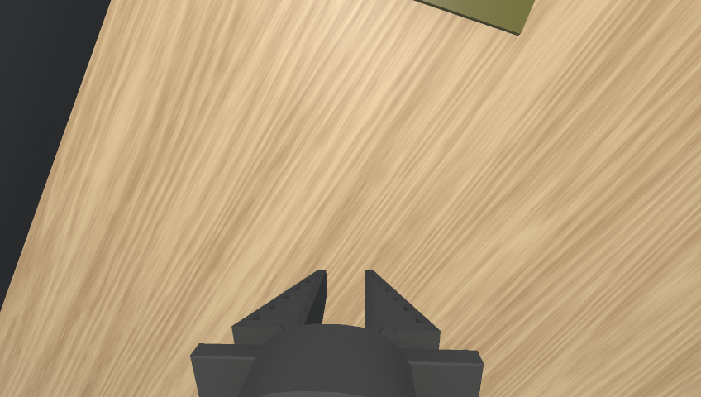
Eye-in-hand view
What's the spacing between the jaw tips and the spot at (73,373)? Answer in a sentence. The Euclidean distance from the gripper fingertips to the spot at (73,373) is 0.300 m.
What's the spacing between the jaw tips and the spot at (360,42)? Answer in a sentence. The Euclidean distance from the gripper fingertips to the spot at (360,42) is 0.143 m.
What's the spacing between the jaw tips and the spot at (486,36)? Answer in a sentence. The Euclidean distance from the gripper fingertips to the spot at (486,36) is 0.166 m.
